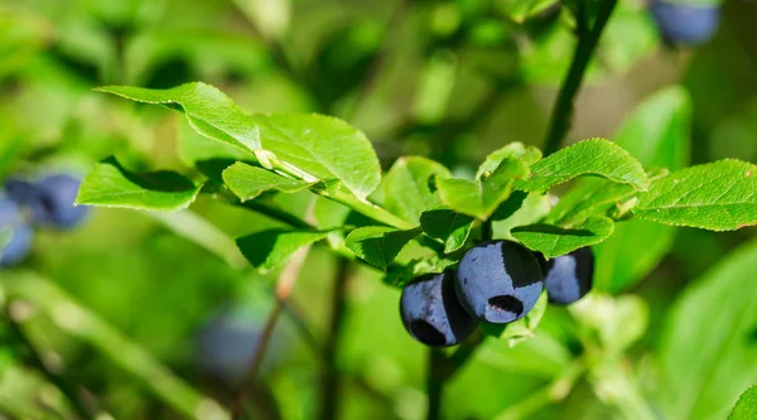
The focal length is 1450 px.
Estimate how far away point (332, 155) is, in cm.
15.0
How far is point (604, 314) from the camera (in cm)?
20.4
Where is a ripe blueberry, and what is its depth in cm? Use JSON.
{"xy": [498, 281], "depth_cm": 13.7}
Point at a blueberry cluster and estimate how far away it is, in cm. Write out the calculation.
Position in the image: (491, 289)
Endpoints: (400, 314), (592, 261)
Apparent span = sqrt((592 - 400)^2 + (314 - 261)^2) = 199 px
True span: about 2.0 cm
Depth = focal length * true span / apparent span = 1450 * 2.0 / 199 = 14.6 cm
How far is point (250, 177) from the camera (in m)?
0.137
